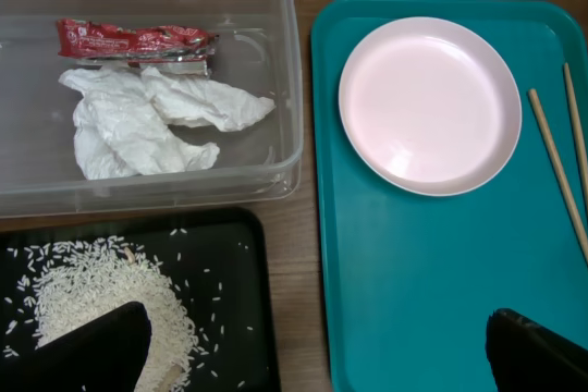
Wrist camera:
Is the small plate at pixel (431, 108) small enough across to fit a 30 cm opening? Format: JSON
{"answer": true}

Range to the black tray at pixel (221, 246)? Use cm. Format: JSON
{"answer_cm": 32.3}

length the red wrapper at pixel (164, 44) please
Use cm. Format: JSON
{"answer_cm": 12.4}

